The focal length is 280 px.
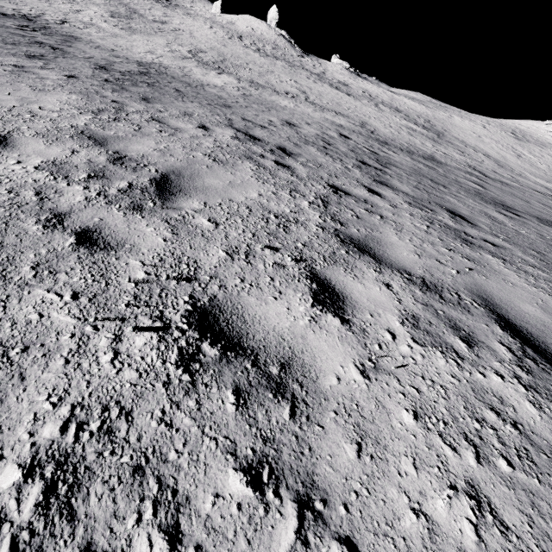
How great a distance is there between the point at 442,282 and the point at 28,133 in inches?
217

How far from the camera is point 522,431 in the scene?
5.75ft

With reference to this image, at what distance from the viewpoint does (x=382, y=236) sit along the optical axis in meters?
3.72

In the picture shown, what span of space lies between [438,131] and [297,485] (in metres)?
34.2

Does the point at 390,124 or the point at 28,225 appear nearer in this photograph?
the point at 28,225

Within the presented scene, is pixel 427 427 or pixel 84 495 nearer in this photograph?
pixel 84 495

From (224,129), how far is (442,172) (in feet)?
32.8

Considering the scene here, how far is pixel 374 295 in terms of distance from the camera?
2.58 m

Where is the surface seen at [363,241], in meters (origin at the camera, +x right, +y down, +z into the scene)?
(1.10, -0.44, 3.47)

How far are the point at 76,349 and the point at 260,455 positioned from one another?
3.69ft

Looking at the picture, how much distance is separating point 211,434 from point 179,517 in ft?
1.05

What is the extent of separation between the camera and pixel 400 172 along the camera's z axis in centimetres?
888

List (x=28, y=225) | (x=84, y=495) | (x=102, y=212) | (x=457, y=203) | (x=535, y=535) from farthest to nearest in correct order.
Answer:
(x=457, y=203)
(x=102, y=212)
(x=28, y=225)
(x=535, y=535)
(x=84, y=495)

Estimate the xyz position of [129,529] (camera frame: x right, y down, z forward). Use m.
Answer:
(-0.54, 0.94, 1.02)

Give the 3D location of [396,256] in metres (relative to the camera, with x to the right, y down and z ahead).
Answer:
(1.45, -0.23, 3.33)

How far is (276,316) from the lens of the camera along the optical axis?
6.78 ft

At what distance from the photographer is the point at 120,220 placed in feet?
8.41

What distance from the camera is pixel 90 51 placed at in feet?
42.2

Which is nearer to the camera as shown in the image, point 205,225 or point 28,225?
point 28,225

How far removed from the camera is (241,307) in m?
2.05

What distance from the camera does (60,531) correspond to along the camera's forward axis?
98 centimetres

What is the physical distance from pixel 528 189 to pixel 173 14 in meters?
51.4

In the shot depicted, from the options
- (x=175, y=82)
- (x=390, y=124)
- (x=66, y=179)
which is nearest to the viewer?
(x=66, y=179)
